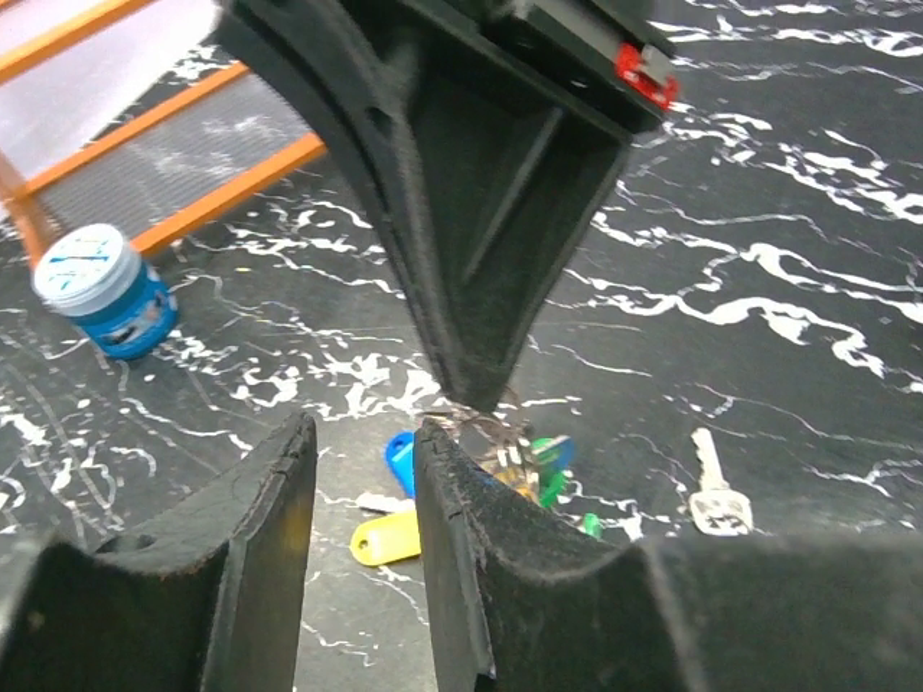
The side-to-side move that centers the gripper on the key at 721,511 is 16.0 cm right.
The approach depth from the fingertips to the key at 721,511 is about 4.1 cm.
